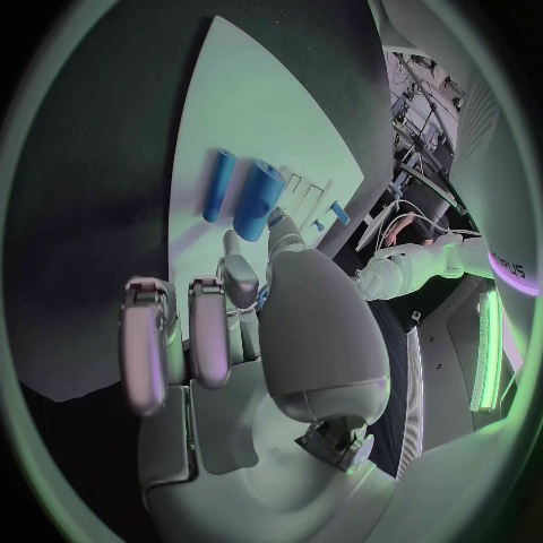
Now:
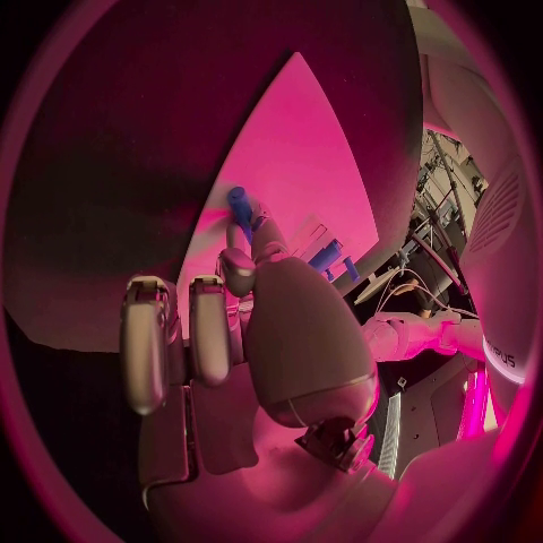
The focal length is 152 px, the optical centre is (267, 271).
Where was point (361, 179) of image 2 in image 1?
[326, 116]
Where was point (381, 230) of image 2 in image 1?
[364, 165]
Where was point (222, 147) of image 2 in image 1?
[170, 135]
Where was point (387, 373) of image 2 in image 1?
[400, 309]
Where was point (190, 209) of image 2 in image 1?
[158, 206]
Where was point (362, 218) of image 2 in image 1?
[339, 158]
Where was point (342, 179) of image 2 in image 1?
[304, 121]
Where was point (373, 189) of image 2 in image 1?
[344, 124]
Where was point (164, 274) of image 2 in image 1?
[154, 277]
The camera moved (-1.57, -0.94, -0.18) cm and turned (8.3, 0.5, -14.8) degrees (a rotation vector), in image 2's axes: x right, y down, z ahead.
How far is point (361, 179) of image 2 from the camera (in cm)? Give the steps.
In image 1: (326, 116)
Lens distortion: too large to triangulate
Estimated depth ≈ 14.5 cm
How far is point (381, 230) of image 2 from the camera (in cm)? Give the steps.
In image 1: (364, 165)
Lens distortion: too large to triangulate
Estimated depth ≈ 28.9 cm
